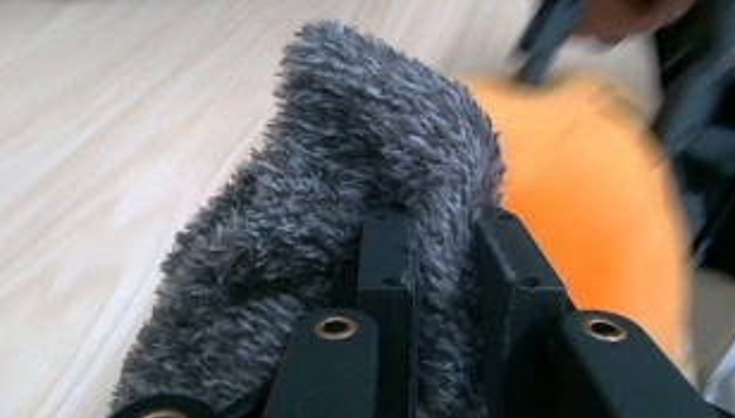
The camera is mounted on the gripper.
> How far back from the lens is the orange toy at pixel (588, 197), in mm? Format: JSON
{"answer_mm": 126}
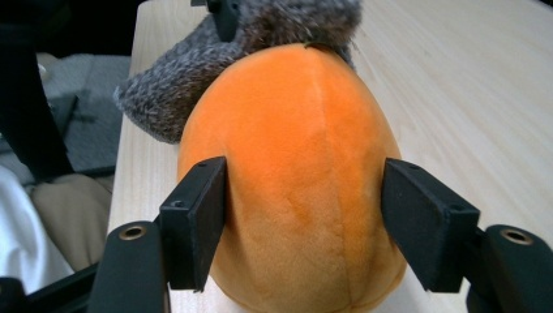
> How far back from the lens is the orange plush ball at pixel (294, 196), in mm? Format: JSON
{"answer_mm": 86}
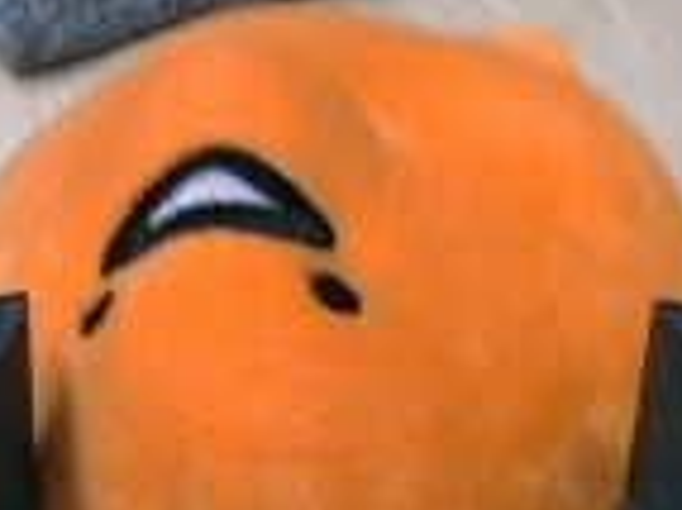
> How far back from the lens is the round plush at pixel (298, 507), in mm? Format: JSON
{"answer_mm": 92}
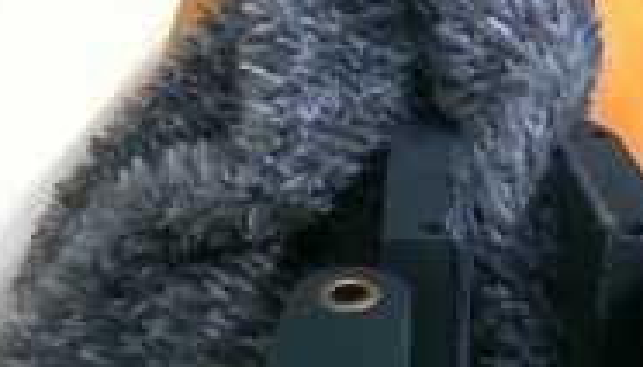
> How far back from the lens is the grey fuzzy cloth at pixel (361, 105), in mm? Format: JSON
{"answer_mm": 85}
